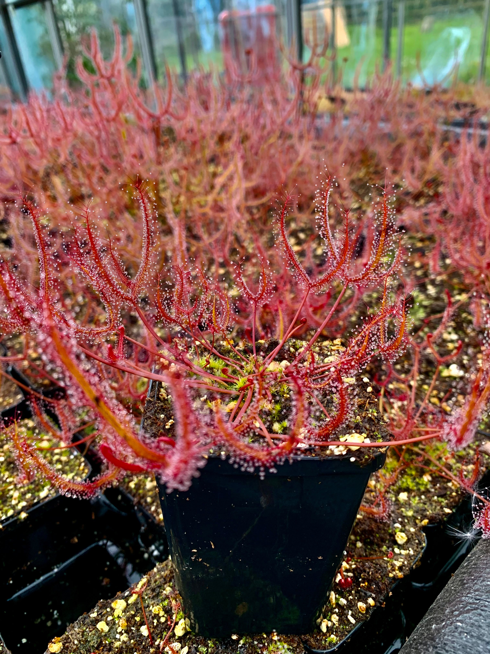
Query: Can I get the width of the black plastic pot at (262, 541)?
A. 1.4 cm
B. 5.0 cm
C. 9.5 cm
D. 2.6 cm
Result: C
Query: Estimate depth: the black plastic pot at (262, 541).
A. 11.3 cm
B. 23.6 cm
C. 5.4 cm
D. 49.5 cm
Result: B
